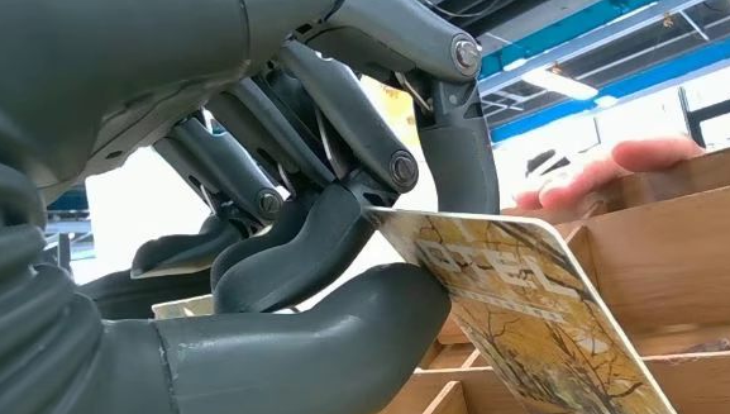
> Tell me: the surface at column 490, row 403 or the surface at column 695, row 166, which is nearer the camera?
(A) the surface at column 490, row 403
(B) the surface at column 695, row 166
A
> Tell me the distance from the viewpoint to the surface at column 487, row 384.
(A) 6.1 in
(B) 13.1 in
A
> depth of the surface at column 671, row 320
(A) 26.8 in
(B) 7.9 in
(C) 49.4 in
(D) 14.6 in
B
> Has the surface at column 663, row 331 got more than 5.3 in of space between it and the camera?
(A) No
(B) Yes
B
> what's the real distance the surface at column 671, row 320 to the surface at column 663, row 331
0.2 in
